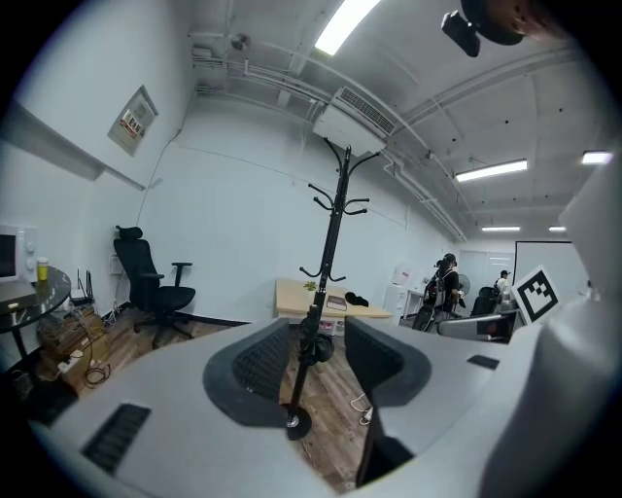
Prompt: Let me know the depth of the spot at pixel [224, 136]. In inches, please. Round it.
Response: 57

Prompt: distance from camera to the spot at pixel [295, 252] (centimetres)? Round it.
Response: 192

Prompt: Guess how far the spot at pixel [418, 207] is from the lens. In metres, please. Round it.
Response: 3.14

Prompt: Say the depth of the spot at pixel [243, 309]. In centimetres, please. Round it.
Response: 166

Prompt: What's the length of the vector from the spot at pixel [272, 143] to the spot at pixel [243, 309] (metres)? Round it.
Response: 2.22

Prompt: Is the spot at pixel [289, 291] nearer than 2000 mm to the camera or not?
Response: yes

